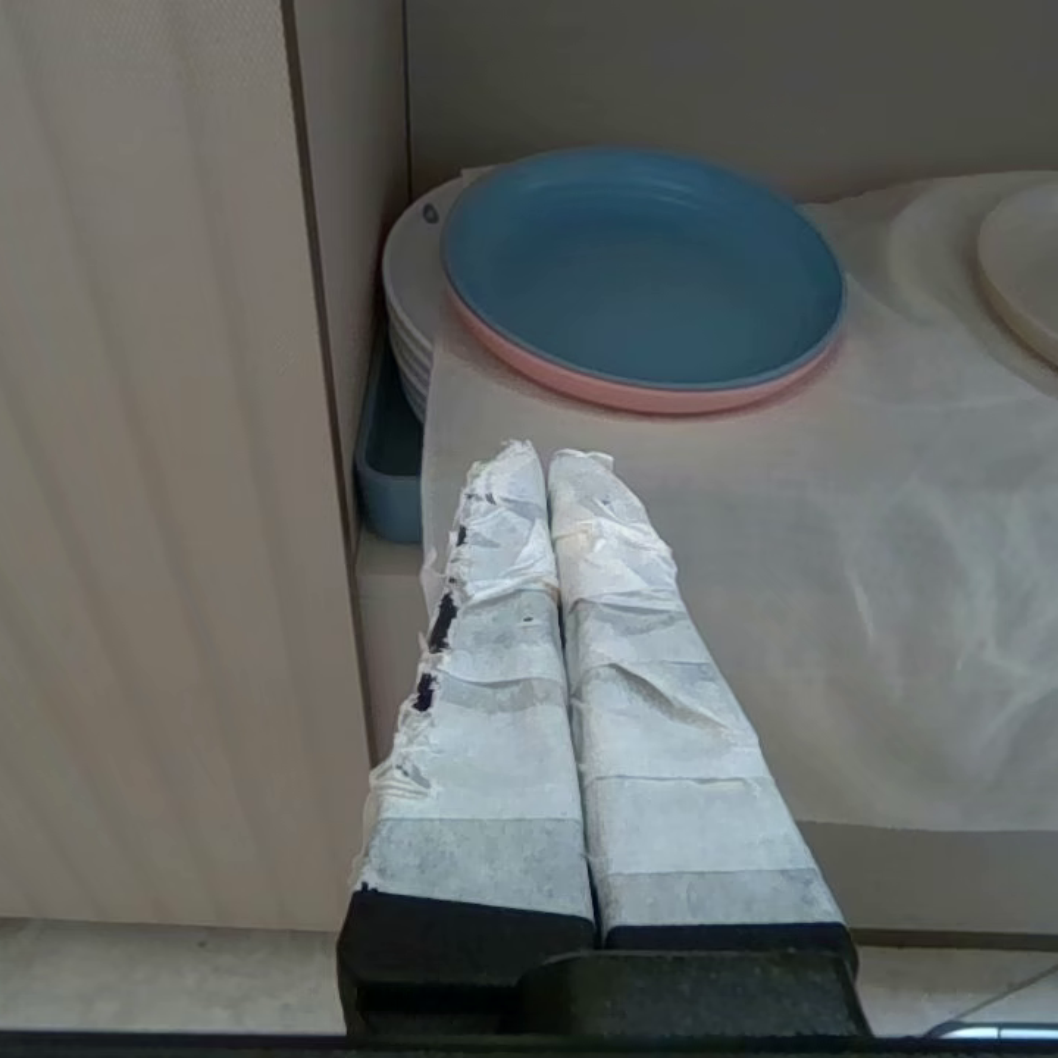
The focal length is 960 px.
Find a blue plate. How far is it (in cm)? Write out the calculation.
Location: (635, 262)
Opposite edges: (445, 226), (842, 311)
Apparent size = sqrt((842 - 445)^2 + (311 - 226)^2) = 406 px
Actual size: about 18.9 cm
Depth = focal length * actual size / apparent size = 960 * 18.9 / 406 = 44.7 cm
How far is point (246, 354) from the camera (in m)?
0.313
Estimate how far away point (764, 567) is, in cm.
40.7
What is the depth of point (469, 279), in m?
0.434
